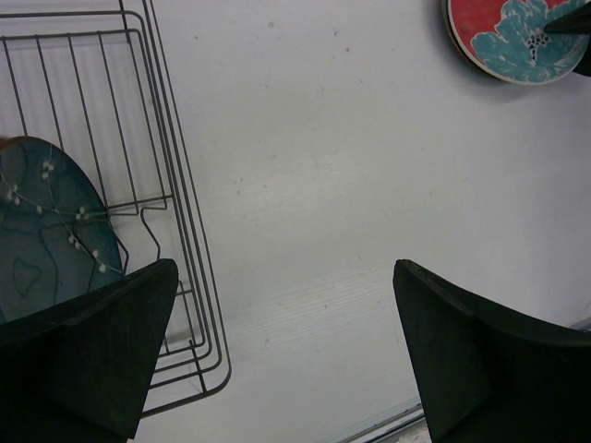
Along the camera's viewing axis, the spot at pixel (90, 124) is 40 cm out.
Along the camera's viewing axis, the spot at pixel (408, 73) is 51 cm out.
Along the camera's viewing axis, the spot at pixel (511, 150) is 55 cm out.
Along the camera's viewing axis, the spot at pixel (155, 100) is 42 cm out.
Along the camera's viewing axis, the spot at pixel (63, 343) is 8 cm out.
